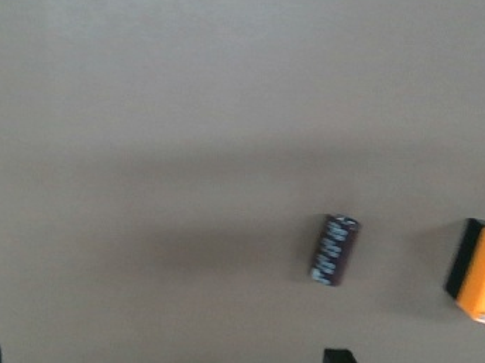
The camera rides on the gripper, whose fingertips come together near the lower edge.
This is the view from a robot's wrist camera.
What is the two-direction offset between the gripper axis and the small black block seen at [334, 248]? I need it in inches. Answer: 5.2 in right / 2.1 in down
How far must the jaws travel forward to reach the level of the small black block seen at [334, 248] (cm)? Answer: roughly 32.0 cm
